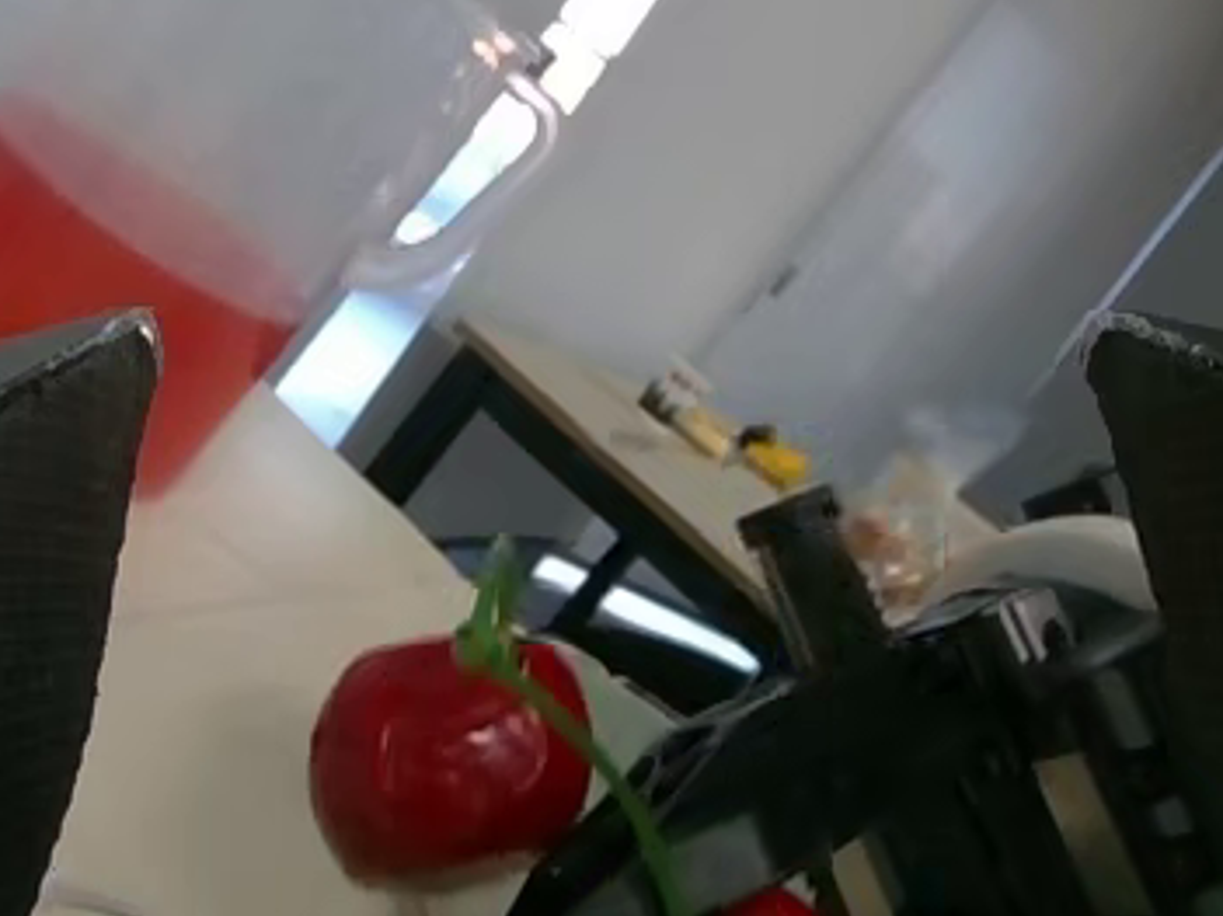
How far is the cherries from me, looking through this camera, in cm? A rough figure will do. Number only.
13
